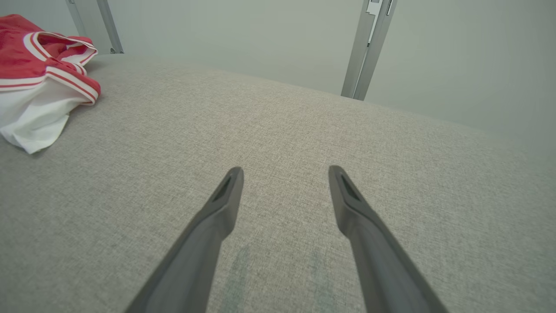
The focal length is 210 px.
[request] Between the jersey located at x=38, y=82 and pixel x=74, y=116, what's the distance? Reply in plain English.
[reply] Straight-line distance, the jersey located at x=38, y=82 to pixel x=74, y=116: 4.7cm.
[request] Pixel x=508, y=214 is how far from the camera? Reply in plain English.
[reply] Pixel x=508, y=214 lies at roughly 17.1cm from the camera.
[request] How much distance separates the camera from pixel x=188, y=85? Reply in plain English.
[reply] Measured from the camera, pixel x=188, y=85 is 32.3cm away.
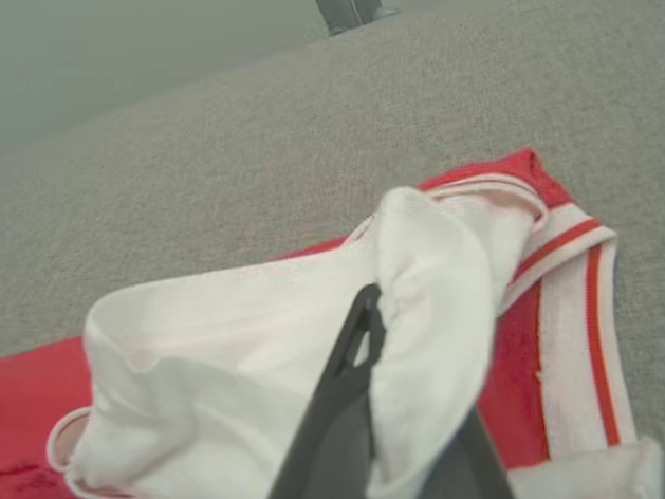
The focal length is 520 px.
[request] Between pixel x=121, y=59 and pixel x=381, y=139, what's the distance? Reply in plain English.
[reply] Straight-line distance, pixel x=121, y=59 to pixel x=381, y=139: 50.1cm.
[request] Pixel x=58, y=33 is how far from the camera? Reply in plain English.
[reply] Pixel x=58, y=33 lies at roughly 60.0cm from the camera.
[request] How much distance separates the camera from pixel x=308, y=103? Reply in plain English.
[reply] Measured from the camera, pixel x=308, y=103 is 28.0cm away.
